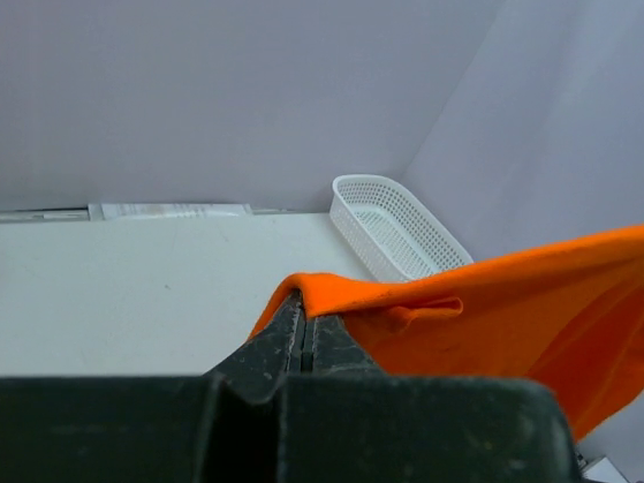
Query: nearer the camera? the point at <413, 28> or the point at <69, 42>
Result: point at <69, 42>
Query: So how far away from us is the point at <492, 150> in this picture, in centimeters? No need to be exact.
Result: 97
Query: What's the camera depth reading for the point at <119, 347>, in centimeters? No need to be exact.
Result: 64
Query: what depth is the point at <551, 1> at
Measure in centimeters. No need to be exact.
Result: 85
